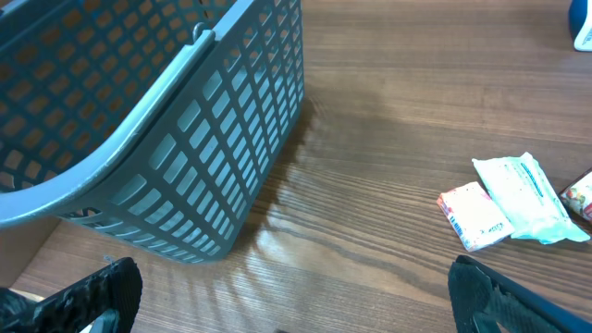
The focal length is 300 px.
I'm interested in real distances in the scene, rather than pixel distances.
Question: distance from the spot at (x=98, y=54) to the spot at (x=224, y=317)?
Answer: 40.0 cm

Question: what's the real distance the spot at (x=358, y=76) to the spot at (x=309, y=69)
Answer: 10.3 cm

Question: I'd like to know which is nearer the camera: the spot at (x=224, y=317) or the spot at (x=309, y=69).
Answer: the spot at (x=224, y=317)

Question: Which is more close to camera, the spot at (x=98, y=54) or the spot at (x=532, y=83)?
Answer: the spot at (x=98, y=54)

Question: Estimate how far the spot at (x=136, y=277) lies from the spot at (x=386, y=128) in the physical scene.
Answer: 46.3 cm

Question: Depth reading at the spot at (x=386, y=128)?
Answer: 49.8 cm

